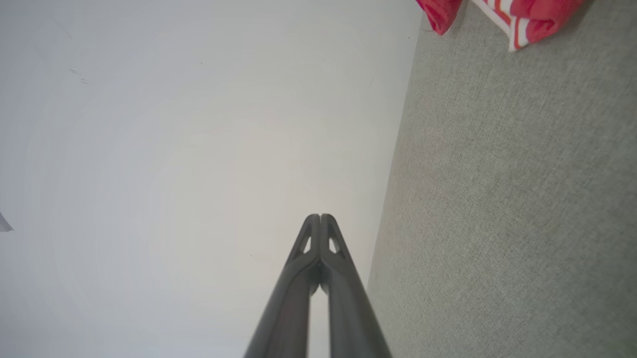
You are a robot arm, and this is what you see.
How much distance separates the camera from the garment near 533,15? Answer in millimeters.
119 mm

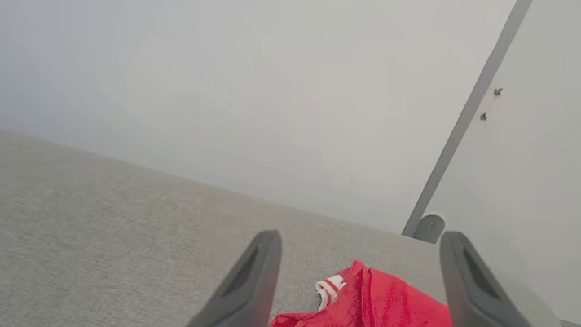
How much distance separates the camera from pixel 410,147? Answer in millimeters.
520 mm

